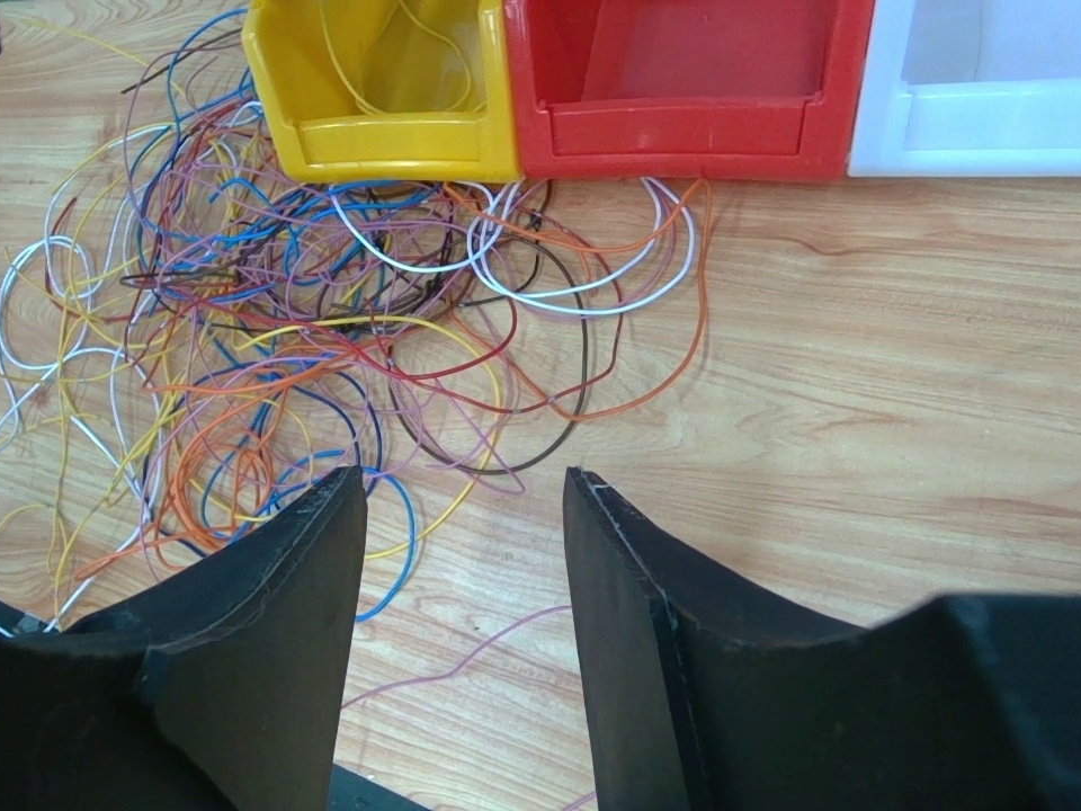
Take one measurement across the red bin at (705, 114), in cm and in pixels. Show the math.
Real span ≈ 11.9 cm
Opposite edges: (512, 90), (858, 90)
Span in the image = 858 − 512 = 346 px
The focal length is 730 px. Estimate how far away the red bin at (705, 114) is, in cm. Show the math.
Depth = focal length × real span / span in the image = 730 × 11.9 / 346 = 25.1 cm
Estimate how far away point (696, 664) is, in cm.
6.3
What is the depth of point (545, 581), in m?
0.29
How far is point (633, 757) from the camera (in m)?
0.09
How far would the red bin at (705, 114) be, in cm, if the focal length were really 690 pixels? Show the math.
Depth = focal length × real span / span in the image = 690 × 11.9 / 346 = 23.7 cm
